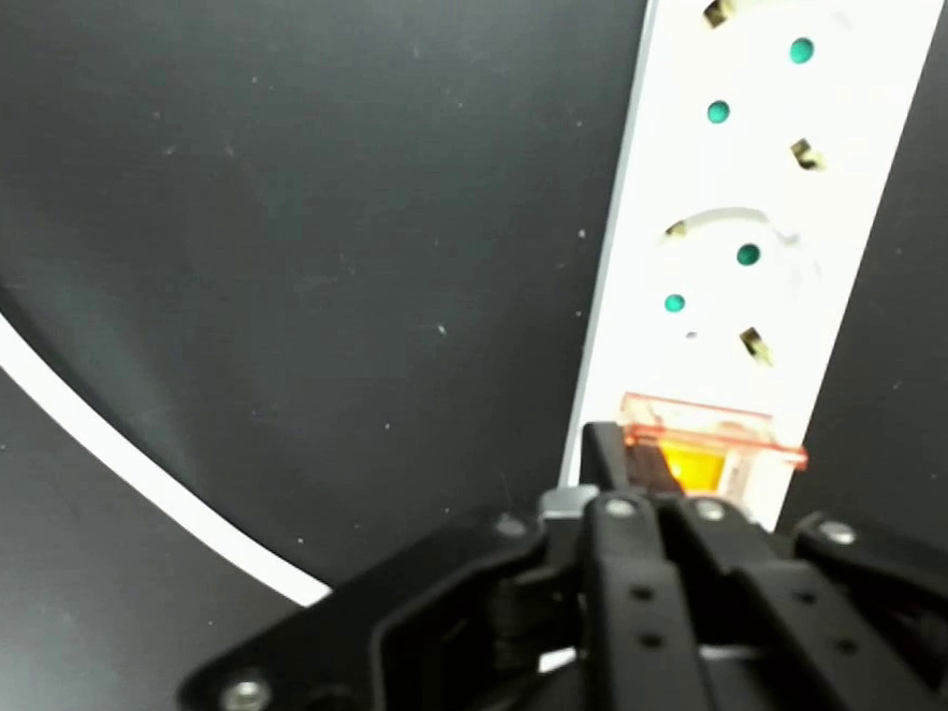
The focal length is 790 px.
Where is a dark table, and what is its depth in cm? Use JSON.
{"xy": [346, 236], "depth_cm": 20.8}
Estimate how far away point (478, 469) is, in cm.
22.9
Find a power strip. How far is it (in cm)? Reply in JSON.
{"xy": [743, 194], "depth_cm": 17.1}
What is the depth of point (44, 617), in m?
0.274
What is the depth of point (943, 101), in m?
0.178
